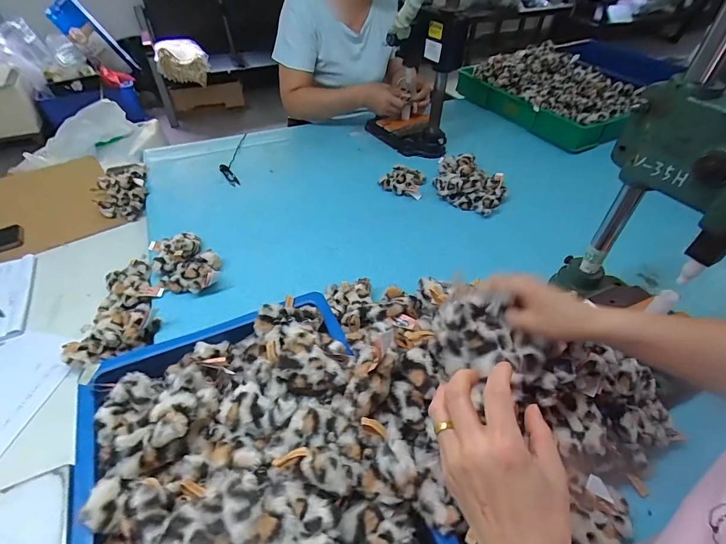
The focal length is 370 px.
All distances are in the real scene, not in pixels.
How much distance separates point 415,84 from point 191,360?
0.93 metres

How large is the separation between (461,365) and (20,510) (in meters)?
0.46

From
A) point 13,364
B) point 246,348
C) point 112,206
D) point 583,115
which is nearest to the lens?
point 246,348

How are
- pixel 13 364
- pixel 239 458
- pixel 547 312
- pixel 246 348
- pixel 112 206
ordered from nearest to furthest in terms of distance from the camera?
1. pixel 239 458
2. pixel 547 312
3. pixel 246 348
4. pixel 13 364
5. pixel 112 206

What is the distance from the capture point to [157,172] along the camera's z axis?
957 mm

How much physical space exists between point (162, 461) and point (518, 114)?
124.2cm

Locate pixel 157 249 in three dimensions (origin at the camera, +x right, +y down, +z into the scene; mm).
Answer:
(-412, -45, 749)

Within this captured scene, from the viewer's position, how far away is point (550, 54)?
1.22m

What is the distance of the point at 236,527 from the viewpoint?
10.60 inches

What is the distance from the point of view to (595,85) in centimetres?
113.8

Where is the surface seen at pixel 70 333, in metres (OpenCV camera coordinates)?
(-0.509, 0.107, 0.649)

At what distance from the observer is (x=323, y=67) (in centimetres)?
113.9

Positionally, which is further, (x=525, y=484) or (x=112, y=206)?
(x=112, y=206)

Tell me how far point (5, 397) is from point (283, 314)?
0.46m

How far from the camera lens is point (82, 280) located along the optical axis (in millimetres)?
731

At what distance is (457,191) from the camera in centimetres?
88.9

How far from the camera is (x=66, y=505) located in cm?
37.6

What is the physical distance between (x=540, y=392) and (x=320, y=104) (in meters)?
1.08

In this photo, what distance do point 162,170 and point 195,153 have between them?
10.2 centimetres

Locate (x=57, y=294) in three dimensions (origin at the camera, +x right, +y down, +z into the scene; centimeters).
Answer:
(-57.4, 4.3, 70.2)

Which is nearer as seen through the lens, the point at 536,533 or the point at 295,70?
the point at 536,533

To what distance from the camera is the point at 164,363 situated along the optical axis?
19.13 inches

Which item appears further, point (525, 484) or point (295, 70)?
point (295, 70)
